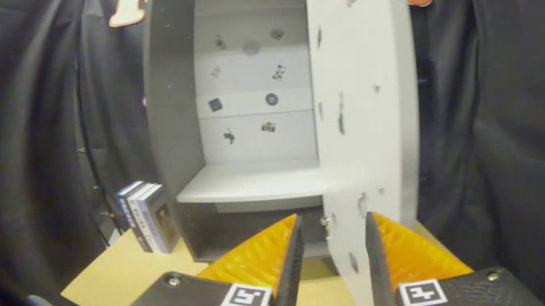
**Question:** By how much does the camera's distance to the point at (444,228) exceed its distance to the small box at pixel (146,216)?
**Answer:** Just about 14.0 inches.

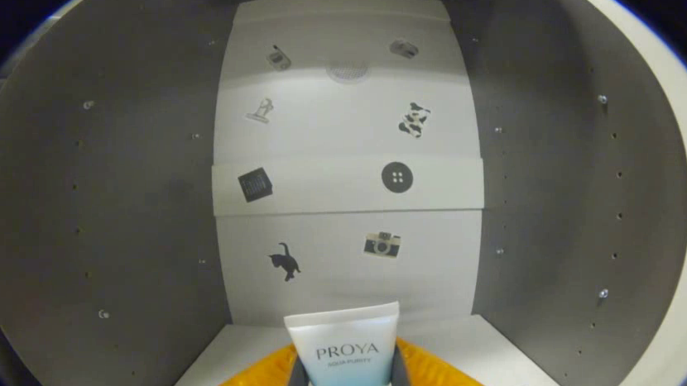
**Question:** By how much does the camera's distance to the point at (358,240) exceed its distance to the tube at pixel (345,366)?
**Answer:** Just about 8.8 inches.

